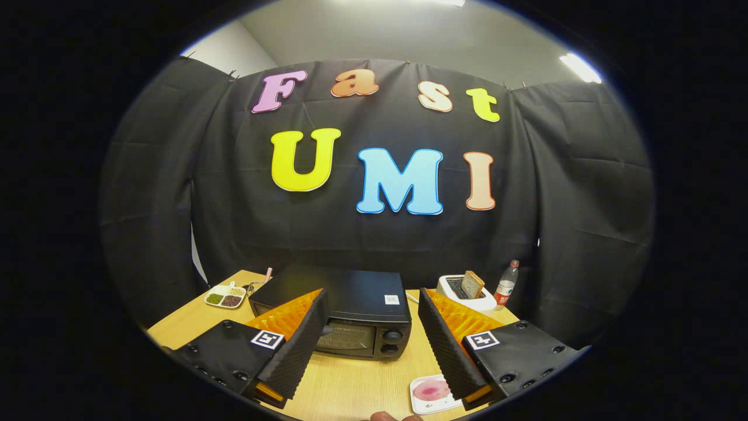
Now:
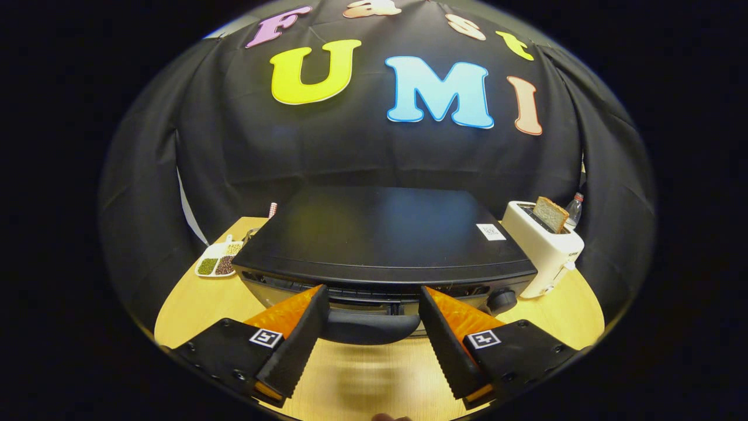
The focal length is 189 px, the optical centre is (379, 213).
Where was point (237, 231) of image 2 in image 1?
[239, 279]
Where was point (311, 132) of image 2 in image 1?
[299, 216]
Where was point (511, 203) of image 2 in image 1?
[441, 278]
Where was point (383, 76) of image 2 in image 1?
[355, 169]
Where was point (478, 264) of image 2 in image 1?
[368, 318]
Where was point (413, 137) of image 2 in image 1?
[376, 225]
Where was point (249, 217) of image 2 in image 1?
[249, 272]
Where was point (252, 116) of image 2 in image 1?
[256, 191]
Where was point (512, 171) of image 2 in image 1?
[464, 245]
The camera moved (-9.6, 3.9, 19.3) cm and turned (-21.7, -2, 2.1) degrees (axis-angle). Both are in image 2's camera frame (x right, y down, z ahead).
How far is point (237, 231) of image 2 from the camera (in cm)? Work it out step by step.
Match in image 1: (239, 279)
Lens distortion: too large to triangulate
Depth ≈ 50.0 cm
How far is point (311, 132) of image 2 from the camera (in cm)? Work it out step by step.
Match in image 1: (299, 216)
Lens distortion: too large to triangulate
Depth ≈ 50.4 cm
